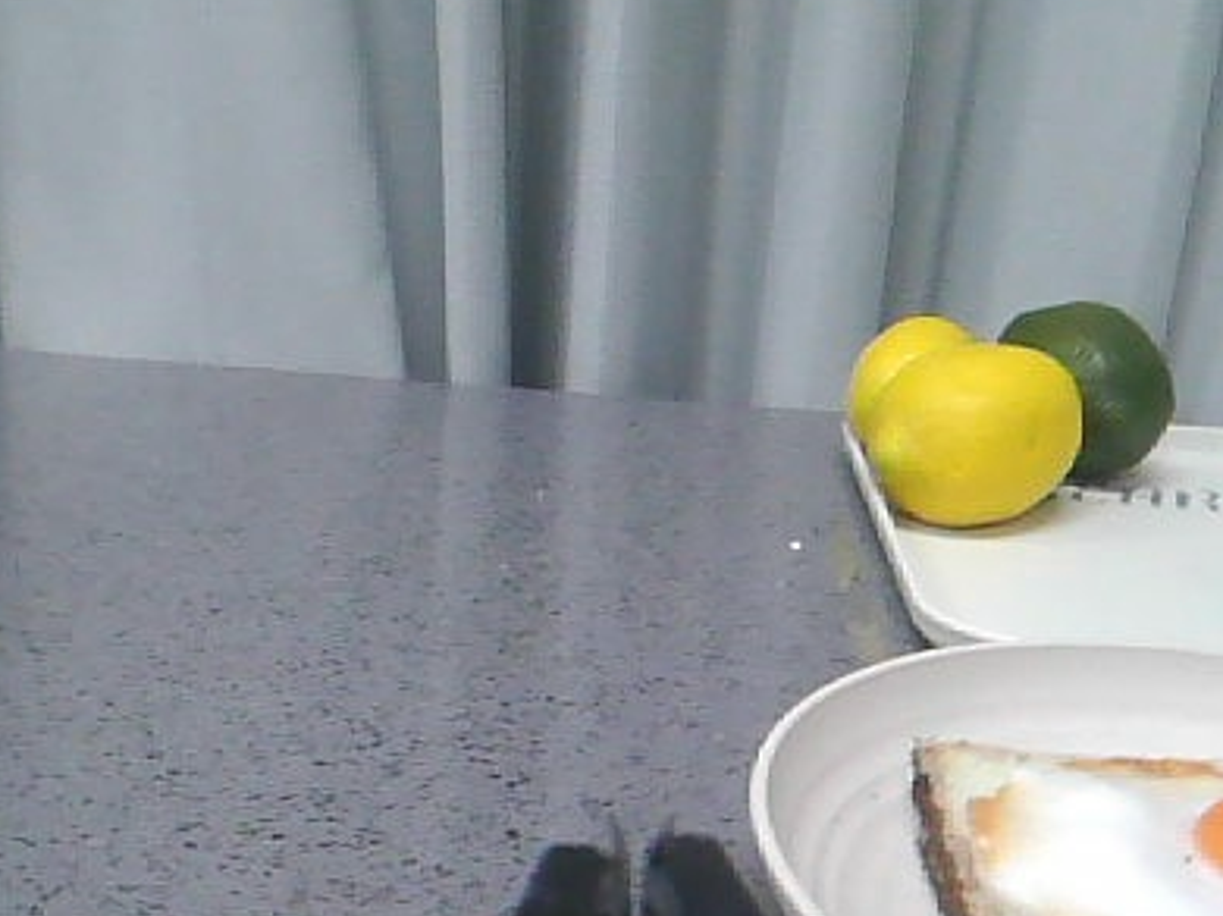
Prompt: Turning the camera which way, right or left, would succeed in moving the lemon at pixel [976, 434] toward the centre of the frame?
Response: right

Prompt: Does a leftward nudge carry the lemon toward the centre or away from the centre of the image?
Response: toward the centre

